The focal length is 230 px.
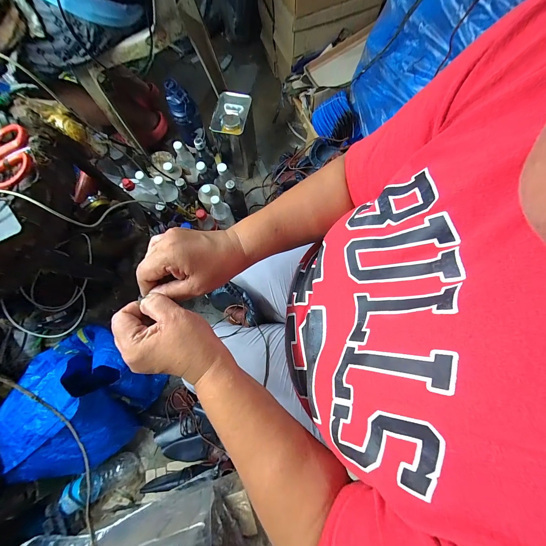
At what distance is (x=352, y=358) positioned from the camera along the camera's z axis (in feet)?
0.618

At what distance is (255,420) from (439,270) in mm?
198

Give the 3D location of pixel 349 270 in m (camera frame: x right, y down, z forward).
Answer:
(0.069, -0.002, 0.212)

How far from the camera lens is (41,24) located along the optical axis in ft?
1.706

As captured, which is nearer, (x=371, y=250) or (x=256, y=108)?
(x=371, y=250)

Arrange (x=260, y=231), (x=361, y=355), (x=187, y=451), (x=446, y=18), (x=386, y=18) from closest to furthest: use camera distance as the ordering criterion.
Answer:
(x=361, y=355), (x=260, y=231), (x=446, y=18), (x=386, y=18), (x=187, y=451)

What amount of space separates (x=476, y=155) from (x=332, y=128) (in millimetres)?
680

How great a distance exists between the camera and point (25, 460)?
0.557m

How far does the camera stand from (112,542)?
0.447 meters

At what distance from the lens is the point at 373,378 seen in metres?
0.167

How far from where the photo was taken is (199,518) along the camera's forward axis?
45.7cm

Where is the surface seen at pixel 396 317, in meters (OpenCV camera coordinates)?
(0.092, 0.033, 0.175)

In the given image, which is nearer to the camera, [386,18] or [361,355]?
[361,355]

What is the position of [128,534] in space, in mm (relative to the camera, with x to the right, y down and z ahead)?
(-284, 511, 459)

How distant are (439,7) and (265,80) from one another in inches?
28.91

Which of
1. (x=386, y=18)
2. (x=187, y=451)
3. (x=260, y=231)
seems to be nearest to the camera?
(x=260, y=231)

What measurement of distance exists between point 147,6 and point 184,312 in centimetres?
79.9

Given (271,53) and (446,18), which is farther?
(271,53)

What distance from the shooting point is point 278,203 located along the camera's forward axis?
0.293 meters

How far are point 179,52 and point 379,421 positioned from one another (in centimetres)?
151.0

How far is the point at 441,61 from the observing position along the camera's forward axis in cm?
47.7

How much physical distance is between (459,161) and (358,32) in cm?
102.7

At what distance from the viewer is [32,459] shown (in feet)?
1.834
